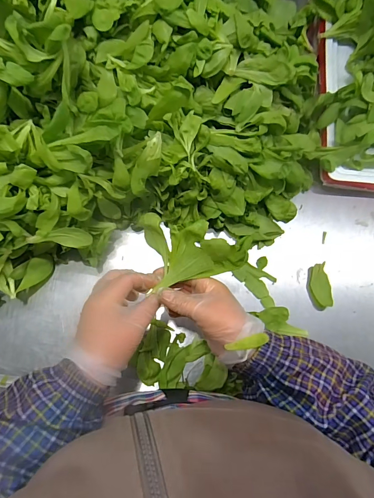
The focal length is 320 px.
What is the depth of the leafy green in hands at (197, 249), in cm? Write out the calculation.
Edges: (140, 219), (244, 263)
Physical size ≈ 13.1 cm
Apparent size = √((244 − 140)² + (263 − 219)²) = 113 px
Depth = focal length × physical size ÷ apparent size = 320 × 13.1 ÷ 113 = 37.1 cm
